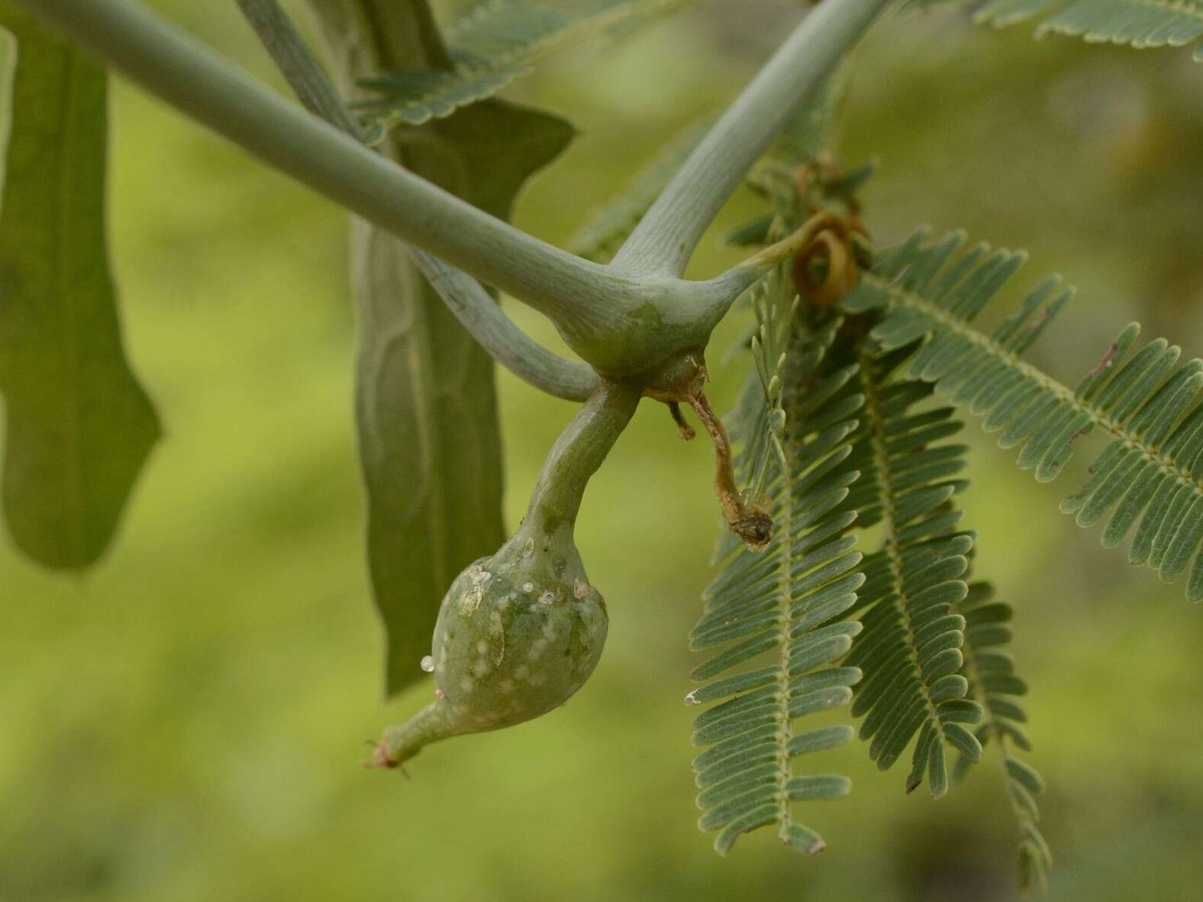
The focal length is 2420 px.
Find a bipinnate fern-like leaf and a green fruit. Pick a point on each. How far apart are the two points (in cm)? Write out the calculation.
Bipinnate fern-like leaf: pixel (782, 624), depth ~ 14.6 cm
Green fruit: pixel (521, 604), depth ~ 13.5 cm
Offset in the image plane ~ 1.6 cm
Depth offset = 14.6 - 13.5 = 1.1 cm
Distance = sqrt(offset in the image plane**2 + depth offset**2) = sqrt(1.6**2 + 1.1**2) = 1.9 cm
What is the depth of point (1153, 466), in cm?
14.8
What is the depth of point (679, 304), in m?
0.136
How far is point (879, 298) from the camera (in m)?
0.166
